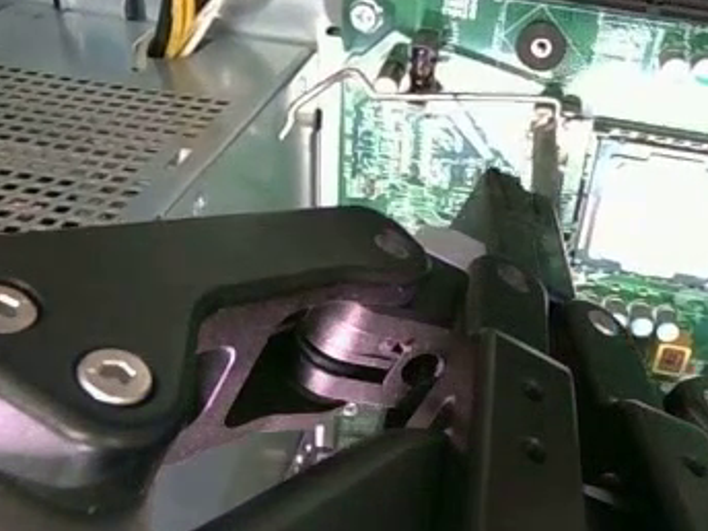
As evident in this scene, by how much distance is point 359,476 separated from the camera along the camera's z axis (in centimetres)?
8.0

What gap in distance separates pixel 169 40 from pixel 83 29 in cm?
3.4

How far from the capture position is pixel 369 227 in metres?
0.116

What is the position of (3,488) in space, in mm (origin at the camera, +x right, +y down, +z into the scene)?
(-29, 19, 70)

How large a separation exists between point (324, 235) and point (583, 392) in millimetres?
41

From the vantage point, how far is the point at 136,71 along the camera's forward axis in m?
0.202

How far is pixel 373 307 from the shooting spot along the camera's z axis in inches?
4.35

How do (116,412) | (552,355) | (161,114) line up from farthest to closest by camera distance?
(161,114), (552,355), (116,412)

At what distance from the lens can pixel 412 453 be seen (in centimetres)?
8.5

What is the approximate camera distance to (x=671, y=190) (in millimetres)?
198

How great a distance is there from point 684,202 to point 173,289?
0.153 meters

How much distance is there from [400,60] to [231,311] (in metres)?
0.130

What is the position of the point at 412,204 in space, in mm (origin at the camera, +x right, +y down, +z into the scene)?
(17, -17, 228)

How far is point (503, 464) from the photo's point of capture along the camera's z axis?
0.078m

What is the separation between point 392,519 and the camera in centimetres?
7.6

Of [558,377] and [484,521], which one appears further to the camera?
[558,377]

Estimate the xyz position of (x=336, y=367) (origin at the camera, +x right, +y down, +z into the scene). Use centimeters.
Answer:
(-0.2, 1.4, 11.3)

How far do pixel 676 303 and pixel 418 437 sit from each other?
157mm

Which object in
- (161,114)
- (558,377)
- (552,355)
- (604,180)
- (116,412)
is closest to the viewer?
(116,412)

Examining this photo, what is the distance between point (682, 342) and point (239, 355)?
163 mm

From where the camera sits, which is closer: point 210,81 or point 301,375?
point 301,375

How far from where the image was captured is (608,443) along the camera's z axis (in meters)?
0.100

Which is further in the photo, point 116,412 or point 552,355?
point 552,355
